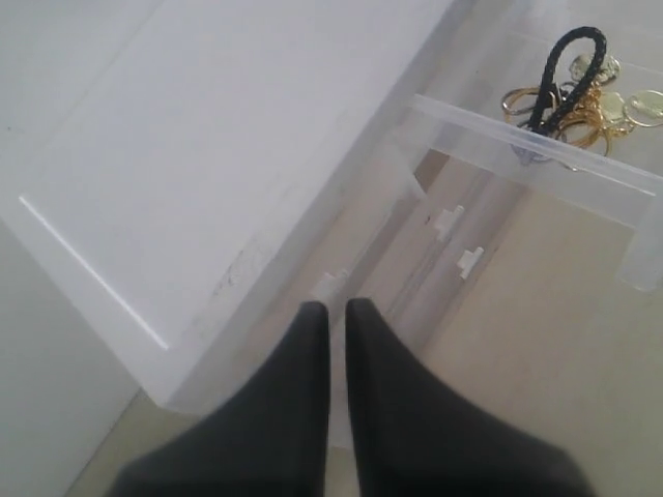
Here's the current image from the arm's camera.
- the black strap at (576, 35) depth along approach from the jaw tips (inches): 9.1
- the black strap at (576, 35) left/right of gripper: right
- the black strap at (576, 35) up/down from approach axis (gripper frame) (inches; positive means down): -2.7
